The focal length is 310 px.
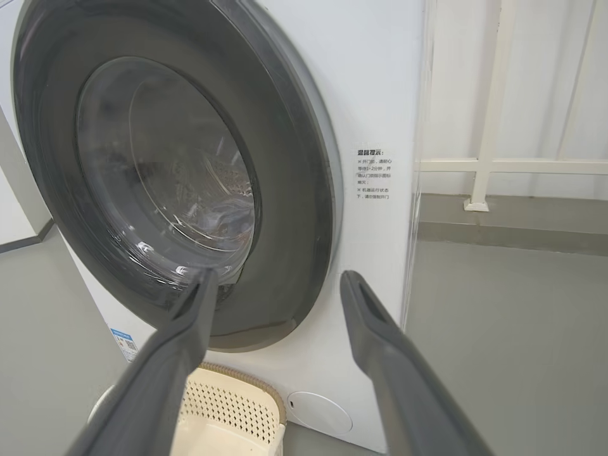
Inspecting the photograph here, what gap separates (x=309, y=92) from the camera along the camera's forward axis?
0.856 feet

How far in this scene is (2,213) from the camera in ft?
4.271

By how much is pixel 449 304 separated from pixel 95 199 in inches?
31.70

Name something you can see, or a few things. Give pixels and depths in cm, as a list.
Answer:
- white railing (491, 166): 101.3 cm

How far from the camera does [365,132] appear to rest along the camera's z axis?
0.893 ft

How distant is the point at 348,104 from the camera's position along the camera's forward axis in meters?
0.267

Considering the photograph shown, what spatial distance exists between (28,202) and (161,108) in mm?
1580

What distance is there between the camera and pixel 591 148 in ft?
3.066

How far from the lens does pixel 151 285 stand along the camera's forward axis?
1.444 feet

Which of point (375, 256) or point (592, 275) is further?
point (592, 275)

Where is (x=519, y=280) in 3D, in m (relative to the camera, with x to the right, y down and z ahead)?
(0.567, 0.139, 0.883)

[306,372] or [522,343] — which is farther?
[522,343]

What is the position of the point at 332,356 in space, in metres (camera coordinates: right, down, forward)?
(0.036, 0.169, 0.414)

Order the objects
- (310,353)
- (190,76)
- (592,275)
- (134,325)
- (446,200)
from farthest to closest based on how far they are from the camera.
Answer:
(446,200) > (592,275) > (134,325) > (310,353) > (190,76)

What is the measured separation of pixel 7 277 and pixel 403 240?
59.69 inches

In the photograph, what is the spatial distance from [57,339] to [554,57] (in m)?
1.526

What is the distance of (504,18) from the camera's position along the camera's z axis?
0.817 meters

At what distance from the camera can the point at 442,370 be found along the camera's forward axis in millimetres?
633
